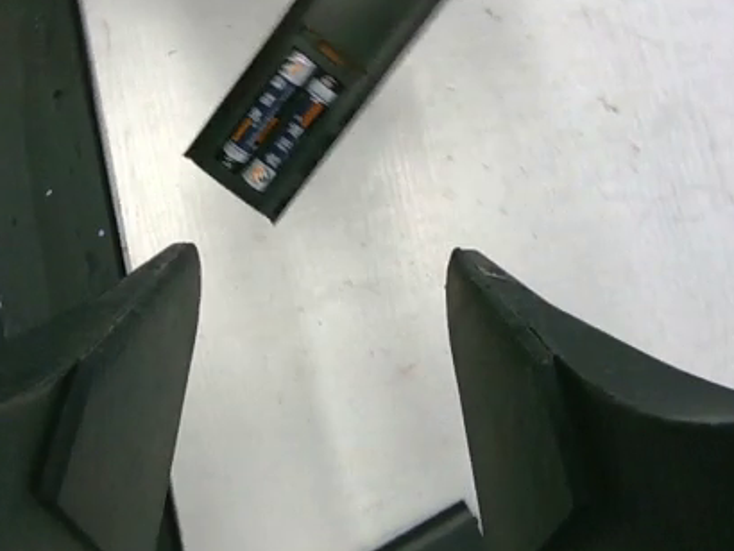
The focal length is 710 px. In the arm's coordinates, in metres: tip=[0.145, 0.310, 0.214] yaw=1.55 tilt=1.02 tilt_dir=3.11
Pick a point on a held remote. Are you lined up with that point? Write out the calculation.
Held remote: at (369, 25)
Going straight down, the gripper lands at: (320, 274)
Gap right in the picture: about 0.014 m
Gap up in the picture: about 0.075 m
Picture right, in the arm's axes = (cos(yaw), sin(yaw)) = (cos(1.55), sin(1.55)) = (0.021, 1.000)
Picture up, in the arm's axes = (-sin(yaw), cos(yaw)) = (-1.000, 0.021)
Move = gap right * picture right + gap up * picture up = 0.014 * (0.021, 1.000) + 0.075 * (-1.000, 0.021) = (-0.075, 0.016) m
Target = tip + move = (0.145, 0.310) + (-0.075, 0.016) = (0.070, 0.326) m
Distance to move = sqrt((-0.075)^2 + 0.016^2) = 0.077 m
Lined up (within 0.02 m)? 0.077 >= 0.02, so no
